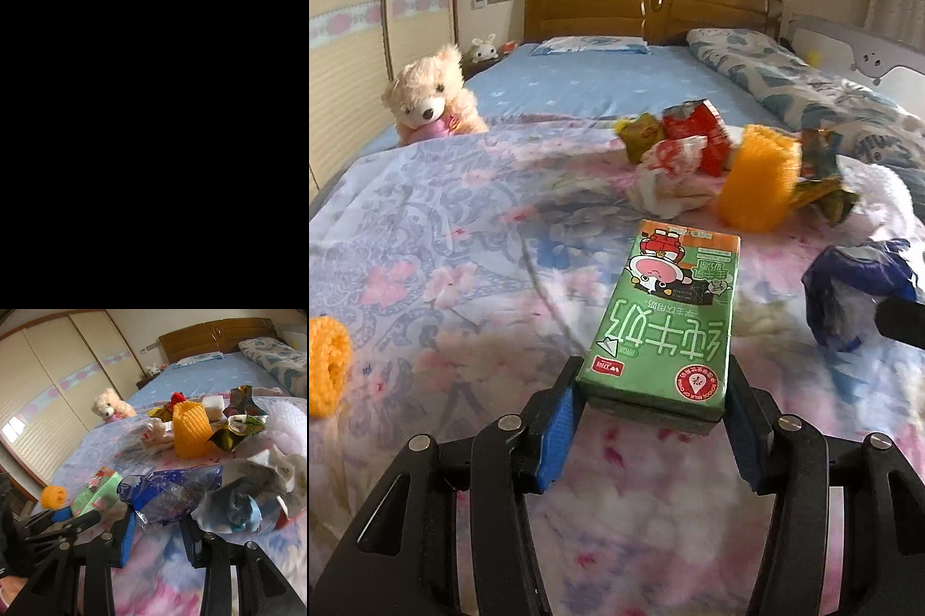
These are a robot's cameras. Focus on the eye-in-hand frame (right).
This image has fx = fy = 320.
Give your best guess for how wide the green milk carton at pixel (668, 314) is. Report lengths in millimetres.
The real width of the green milk carton at pixel (668, 314) is roughly 46 millimetres.
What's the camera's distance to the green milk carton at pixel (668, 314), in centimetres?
The camera sees the green milk carton at pixel (668, 314) at a depth of 11.5 centimetres.
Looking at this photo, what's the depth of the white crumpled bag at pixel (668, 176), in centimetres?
The camera is separated from the white crumpled bag at pixel (668, 176) by 22.6 centimetres.
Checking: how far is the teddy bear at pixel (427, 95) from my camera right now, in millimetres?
From the lens, the teddy bear at pixel (427, 95) is about 324 millimetres away.
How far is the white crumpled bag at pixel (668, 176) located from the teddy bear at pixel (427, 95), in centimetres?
The distance of the white crumpled bag at pixel (668, 176) from the teddy bear at pixel (427, 95) is about 39.7 centimetres.
